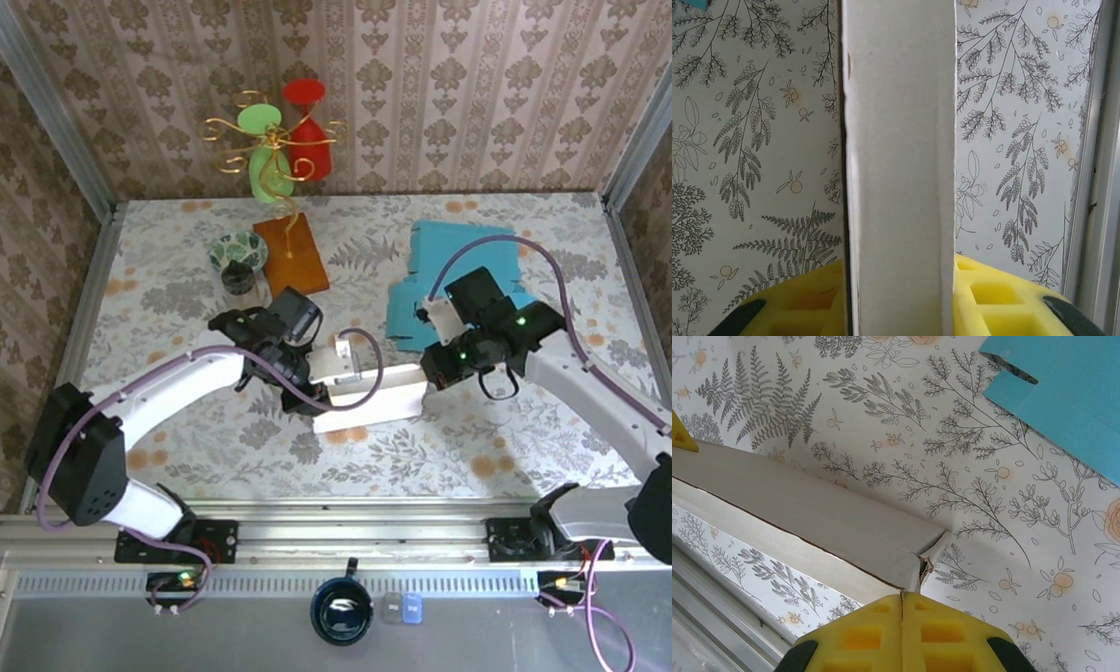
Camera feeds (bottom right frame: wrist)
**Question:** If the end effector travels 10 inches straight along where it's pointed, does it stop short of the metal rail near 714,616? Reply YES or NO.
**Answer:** NO

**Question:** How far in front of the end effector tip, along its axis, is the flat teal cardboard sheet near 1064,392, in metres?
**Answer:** 0.131 metres

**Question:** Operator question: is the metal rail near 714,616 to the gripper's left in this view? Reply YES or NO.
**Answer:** YES

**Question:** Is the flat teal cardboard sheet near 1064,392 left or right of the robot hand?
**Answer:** Right

